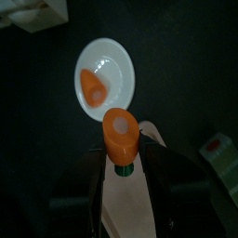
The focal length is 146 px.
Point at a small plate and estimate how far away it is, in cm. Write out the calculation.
Pixel: (119, 58)
Edge pixels: (75, 91), (132, 63)
Apparent span = sqrt((132 - 75)^2 + (91 - 63)^2) = 64 px
Actual span ≈ 11.2 cm
Distance from the camera = focal length * actual span / apparent span = 146 * 11.2 / 64 = 25.5 cm
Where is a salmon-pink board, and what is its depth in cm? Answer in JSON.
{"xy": [129, 200], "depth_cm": 28.7}
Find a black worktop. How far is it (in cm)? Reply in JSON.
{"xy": [185, 84], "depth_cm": 25.7}
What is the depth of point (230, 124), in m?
0.25
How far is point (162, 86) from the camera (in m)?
0.26
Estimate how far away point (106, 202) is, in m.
0.29
